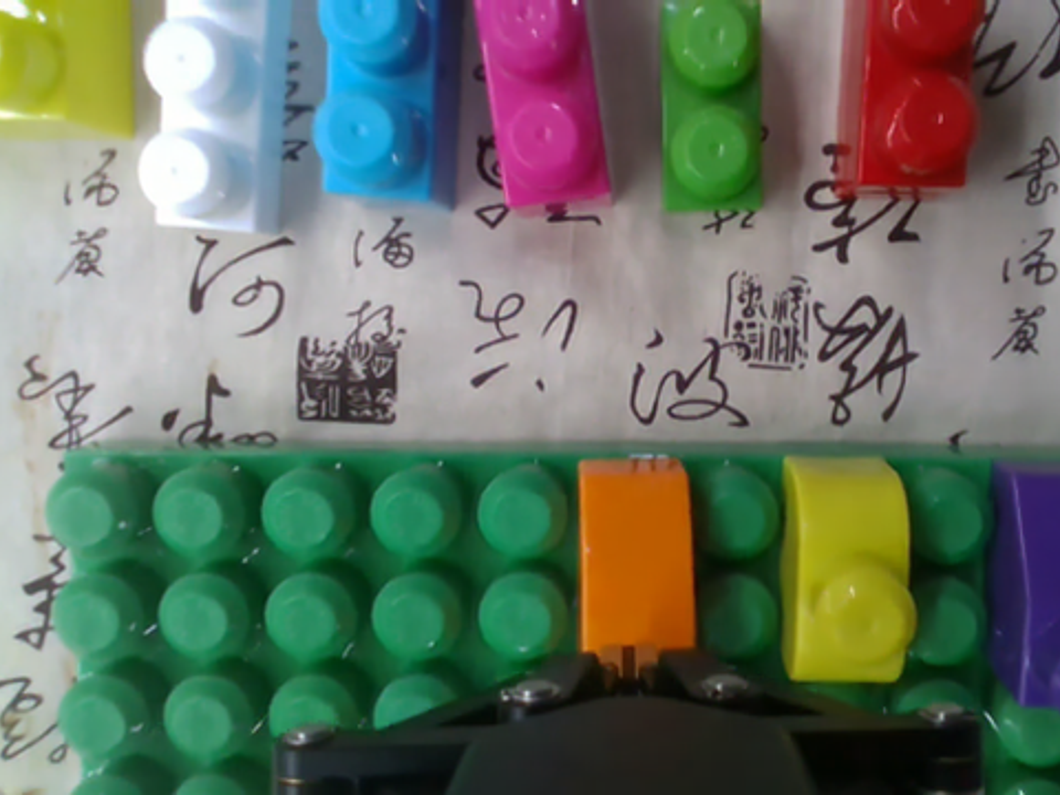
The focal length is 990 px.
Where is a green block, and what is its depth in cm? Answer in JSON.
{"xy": [692, 76], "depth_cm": 28.9}
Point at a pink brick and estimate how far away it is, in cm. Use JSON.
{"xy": [535, 36], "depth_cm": 26.6}
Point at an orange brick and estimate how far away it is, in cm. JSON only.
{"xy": [637, 542], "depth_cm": 28.3}
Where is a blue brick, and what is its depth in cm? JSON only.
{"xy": [387, 113], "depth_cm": 26.7}
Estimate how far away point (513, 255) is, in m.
0.325
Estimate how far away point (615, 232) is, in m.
0.325
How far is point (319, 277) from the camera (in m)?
0.325
